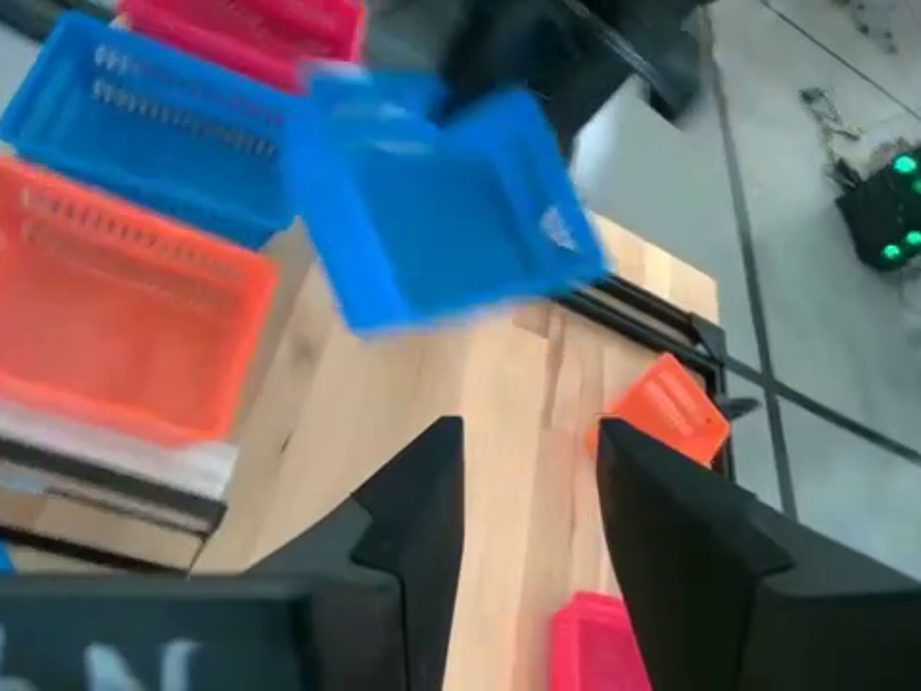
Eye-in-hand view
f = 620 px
**Question:** For a narrow frame that holds only half the photo, left or right, which half should go in so the orange basket at pixel (54, 300) is included?
**Answer:** left

**Question:** In a per-half count of items, which half's total, left or right, does the orange basket at pixel (54, 300) add to?
**Answer:** left

